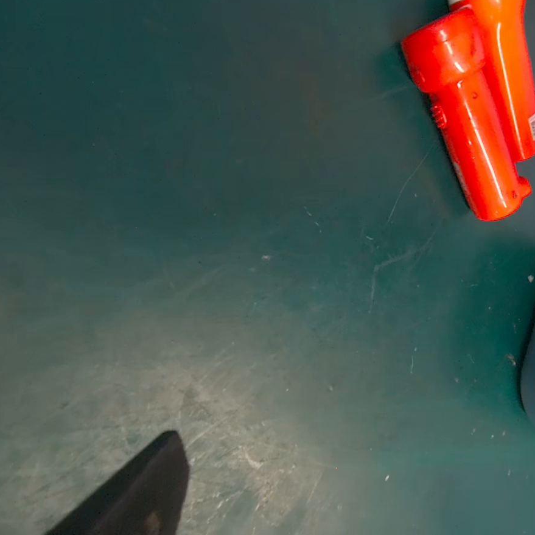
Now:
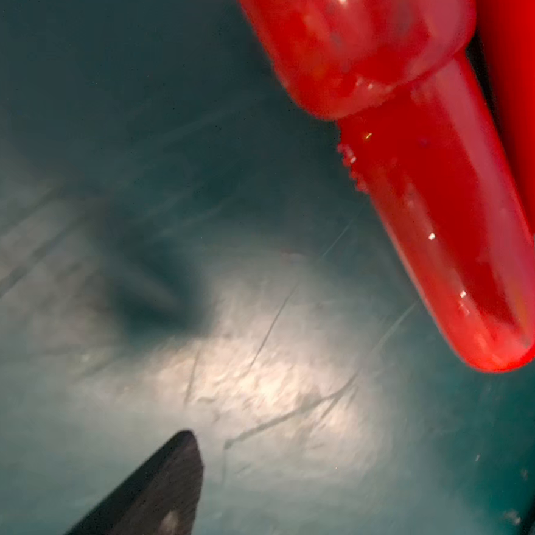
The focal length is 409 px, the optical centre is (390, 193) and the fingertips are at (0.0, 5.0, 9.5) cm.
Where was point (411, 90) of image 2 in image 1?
[468, 78]
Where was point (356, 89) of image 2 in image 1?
[448, 77]
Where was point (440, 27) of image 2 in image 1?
[476, 59]
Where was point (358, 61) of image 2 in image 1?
[450, 68]
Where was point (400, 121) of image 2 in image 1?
[464, 89]
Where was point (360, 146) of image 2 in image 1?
[446, 102]
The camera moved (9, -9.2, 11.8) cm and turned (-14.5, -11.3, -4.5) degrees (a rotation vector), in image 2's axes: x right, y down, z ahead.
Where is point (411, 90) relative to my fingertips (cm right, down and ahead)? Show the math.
Match in image 1: (468, 78)
Lens distortion: small
Without the rotation = (468, 78) rotated by (14.5, 11.3, 4.5) degrees = (587, -46)
Parallax in x = 587 - 411 = 176 px
Pixels from centre = 587 - 390 = 197 px
Depth = (focal length · move right - pixels from centre · move ahead) / parallax = (409 · 9 - 197 · 11.8) / 176 = (3681 - 2324.6) / 176 = 1356.4 / 176 = 7.7 cm
Right of the camera = (x - centre x) · depth / focal length = (411 - 390) · 7.7 / 409 = 0.4 cm
Down from the camera = (y - centre y) · depth / focal length = (90 - 193) · 7.7 / 409 = -1.9 cm
Offset = (right, down, depth) - fingertips = (0.4, -1.9, 7.7) - (0.0, 5.0, 9.5) = (0.4, -6.9, -1.8) cm
Is that point where the fingertips would close? no
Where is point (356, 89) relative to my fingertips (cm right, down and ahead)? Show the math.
Match in image 1: (448, 77)
Lens distortion: small
Without the rotation = (448, 77) rotated by (14.5, 11.3, 4.5) degrees = (562, -48)
Parallax in x = 562 - 356 = 206 px
Pixels from centre = 562 - 390 = 172 px
Depth = (focal length · move right - pixels from centre · move ahead) / parallax = (409 · 9 - 172 · 11.8) / 206 = (3681 - 2029.6) / 206 = 1651.4 / 206 = 8.0 cm
Right of the camera = (x - centre x) · depth / focal length = (356 - 390) · 8.0 / 409 = -0.7 cm
Down from the camera = (y - centre y) · depth / focal length = (89 - 193) · 8.0 / 409 = -2.0 cm
Offset = (right, down, depth) - fingertips = (-0.7, -2.0, 8.0) - (0.0, 5.0, 9.5) = (-0.7, -7.0, -1.5) cm
Is that point where the fingertips would close? no
